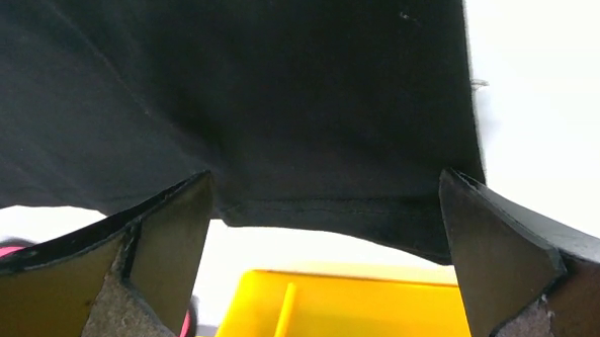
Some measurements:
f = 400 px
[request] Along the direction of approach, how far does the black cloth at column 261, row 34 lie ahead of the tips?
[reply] Approximately 1.8 centimetres.
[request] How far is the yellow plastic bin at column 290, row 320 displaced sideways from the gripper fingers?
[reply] Just about 2.2 centimetres left.
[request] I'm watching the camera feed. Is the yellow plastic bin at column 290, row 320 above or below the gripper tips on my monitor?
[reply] In the camera image, the yellow plastic bin at column 290, row 320 is below the gripper tips.
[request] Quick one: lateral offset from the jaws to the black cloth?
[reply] About 1.9 centimetres left.
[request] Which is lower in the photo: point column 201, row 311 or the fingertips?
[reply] Point column 201, row 311 is lower in the photo.
